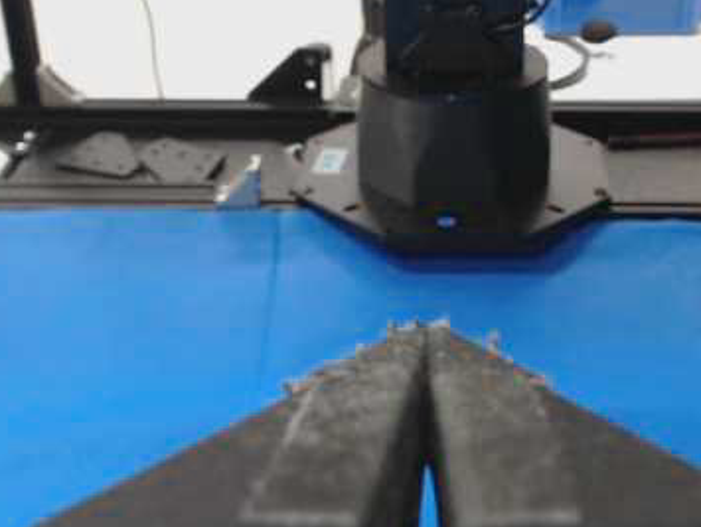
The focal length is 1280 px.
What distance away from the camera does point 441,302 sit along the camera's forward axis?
0.759 m

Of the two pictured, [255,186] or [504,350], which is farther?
[255,186]

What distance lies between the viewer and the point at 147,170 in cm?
94.4

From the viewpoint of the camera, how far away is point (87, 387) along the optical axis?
0.688 meters

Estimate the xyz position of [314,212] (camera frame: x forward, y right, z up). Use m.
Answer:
(0.864, -0.024, 0.034)

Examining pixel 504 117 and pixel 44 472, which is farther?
pixel 504 117

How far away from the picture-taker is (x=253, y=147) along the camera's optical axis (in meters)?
0.971

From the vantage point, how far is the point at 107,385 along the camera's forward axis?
2.263 ft

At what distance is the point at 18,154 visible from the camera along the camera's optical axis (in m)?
0.982

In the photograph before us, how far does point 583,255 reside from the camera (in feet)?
2.642

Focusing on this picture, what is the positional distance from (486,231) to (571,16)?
4.597 ft

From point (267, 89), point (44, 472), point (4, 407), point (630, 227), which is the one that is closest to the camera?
point (44, 472)

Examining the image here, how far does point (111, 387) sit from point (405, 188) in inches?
9.50

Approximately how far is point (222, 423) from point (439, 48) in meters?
0.694

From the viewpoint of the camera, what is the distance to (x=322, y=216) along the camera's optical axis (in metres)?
0.855

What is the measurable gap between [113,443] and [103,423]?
560 millimetres

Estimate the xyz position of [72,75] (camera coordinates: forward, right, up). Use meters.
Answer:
(1.118, -0.236, 0.159)

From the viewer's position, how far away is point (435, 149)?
0.805 m

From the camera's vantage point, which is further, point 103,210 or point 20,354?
point 103,210

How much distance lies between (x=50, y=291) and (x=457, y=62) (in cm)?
28.3

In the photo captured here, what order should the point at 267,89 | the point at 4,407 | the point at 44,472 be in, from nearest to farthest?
1. the point at 44,472
2. the point at 4,407
3. the point at 267,89

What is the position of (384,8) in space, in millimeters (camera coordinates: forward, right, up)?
(786, 21, 154)

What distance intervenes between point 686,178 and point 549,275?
175 mm
